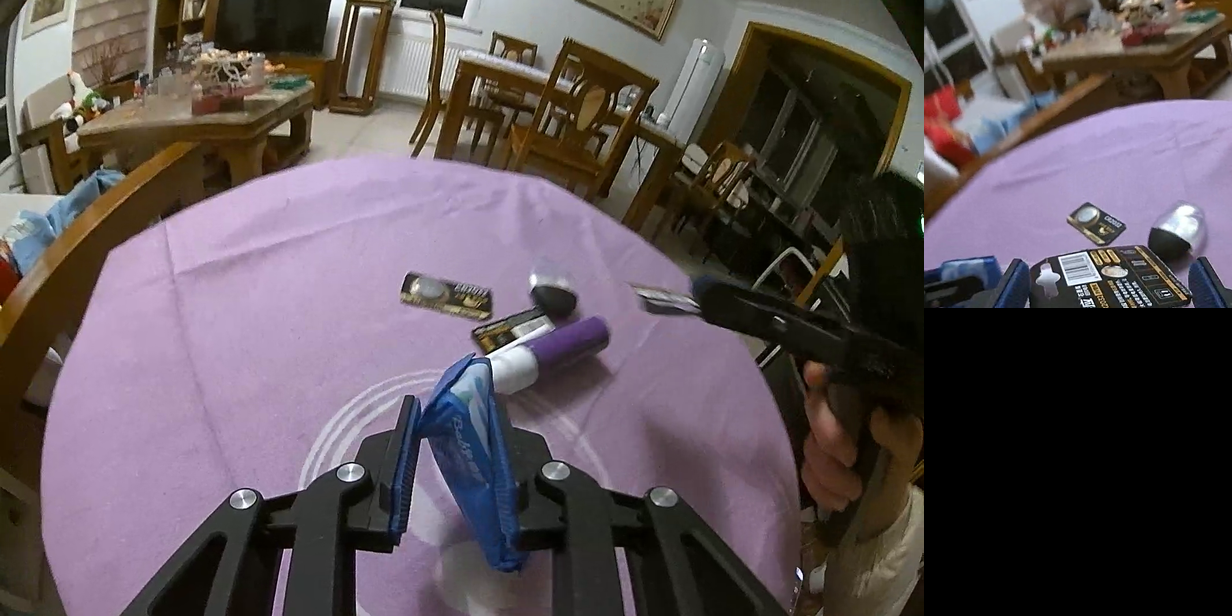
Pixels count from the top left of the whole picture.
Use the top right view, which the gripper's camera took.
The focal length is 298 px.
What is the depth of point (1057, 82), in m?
2.507
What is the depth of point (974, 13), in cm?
288.3
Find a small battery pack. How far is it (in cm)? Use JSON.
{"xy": [1097, 230], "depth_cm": 25.5}
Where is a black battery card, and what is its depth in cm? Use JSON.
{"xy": [1112, 289], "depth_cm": 12.6}
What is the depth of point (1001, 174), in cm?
38.8
